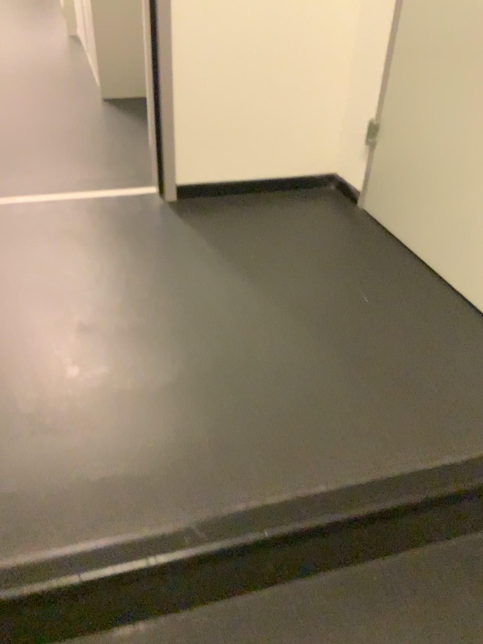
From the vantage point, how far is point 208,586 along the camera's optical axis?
870 mm

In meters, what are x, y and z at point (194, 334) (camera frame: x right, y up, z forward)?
(-0.10, -0.04, 1.21)

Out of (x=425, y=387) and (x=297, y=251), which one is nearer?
(x=425, y=387)

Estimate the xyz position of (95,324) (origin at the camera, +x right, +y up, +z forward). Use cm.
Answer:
(-33, -2, 122)

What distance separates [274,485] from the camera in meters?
0.88

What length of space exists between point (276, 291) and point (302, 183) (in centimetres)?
68

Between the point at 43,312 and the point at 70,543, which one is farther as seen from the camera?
the point at 43,312

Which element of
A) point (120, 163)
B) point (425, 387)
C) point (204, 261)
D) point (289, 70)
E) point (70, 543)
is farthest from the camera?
point (120, 163)

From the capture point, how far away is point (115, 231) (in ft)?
5.26

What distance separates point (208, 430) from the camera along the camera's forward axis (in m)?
0.98

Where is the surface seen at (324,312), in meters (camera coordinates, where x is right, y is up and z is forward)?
(0.20, 0.01, 1.30)

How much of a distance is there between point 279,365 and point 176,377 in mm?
217

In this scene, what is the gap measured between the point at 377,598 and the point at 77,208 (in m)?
1.37

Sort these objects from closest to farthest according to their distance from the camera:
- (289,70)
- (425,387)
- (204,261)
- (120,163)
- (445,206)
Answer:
(425,387) < (445,206) < (204,261) < (289,70) < (120,163)

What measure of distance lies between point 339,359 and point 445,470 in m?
0.32

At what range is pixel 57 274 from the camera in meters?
1.39

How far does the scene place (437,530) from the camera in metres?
0.99

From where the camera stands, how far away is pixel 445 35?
4.21 ft

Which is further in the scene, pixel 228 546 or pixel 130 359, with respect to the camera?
pixel 130 359

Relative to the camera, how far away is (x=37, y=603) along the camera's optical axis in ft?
2.53

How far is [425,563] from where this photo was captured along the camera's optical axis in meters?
0.97

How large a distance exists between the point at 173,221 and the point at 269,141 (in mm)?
428

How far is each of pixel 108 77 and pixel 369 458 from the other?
8.50 ft
